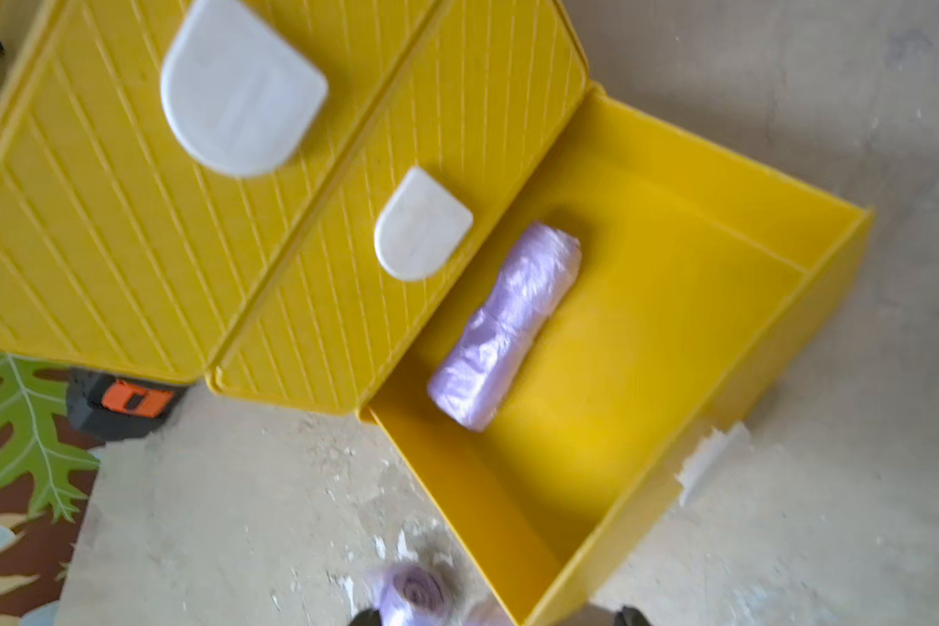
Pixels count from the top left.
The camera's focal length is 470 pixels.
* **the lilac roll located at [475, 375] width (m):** 0.03
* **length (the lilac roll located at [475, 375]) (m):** 0.11
